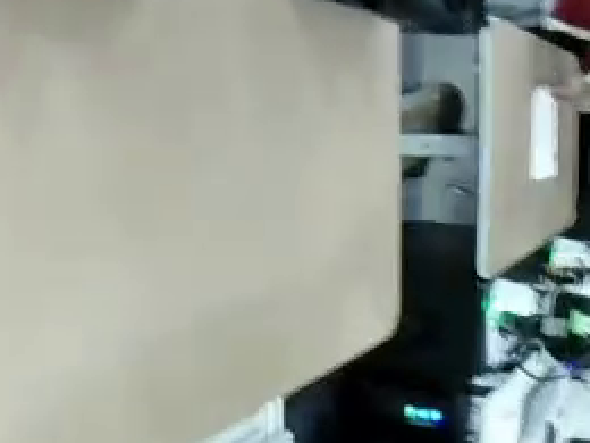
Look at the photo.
The surface at (1, 296) appears at a camera distance of 47.4 cm.
The surface at (212, 144) appears at a camera distance of 66.6 cm.
The surface at (125, 346) appears at a camera distance of 57.9 cm.
The surface at (225, 196) appears at a camera distance of 68.8 cm.
The surface at (409, 369) appears at a camera distance of 206.4 cm.
